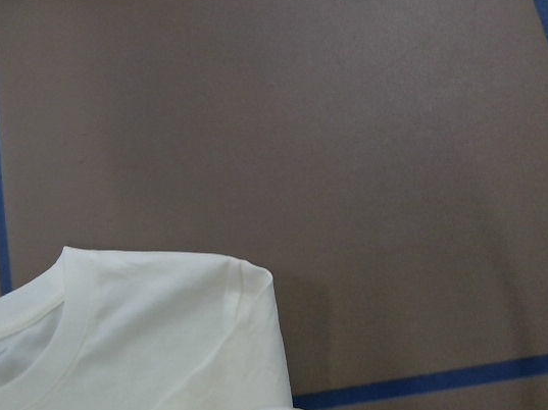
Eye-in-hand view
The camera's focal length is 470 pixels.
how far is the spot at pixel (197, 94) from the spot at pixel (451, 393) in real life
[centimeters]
~24.8 centimeters
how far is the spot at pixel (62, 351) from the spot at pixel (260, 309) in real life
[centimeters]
~14.0 centimeters
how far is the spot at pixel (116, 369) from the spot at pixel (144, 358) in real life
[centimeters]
~2.1 centimeters
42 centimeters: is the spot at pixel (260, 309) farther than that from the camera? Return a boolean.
False
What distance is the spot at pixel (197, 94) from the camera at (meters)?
About 0.331 meters from the camera.
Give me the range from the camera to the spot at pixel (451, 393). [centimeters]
Estimated at 27.1 centimeters.
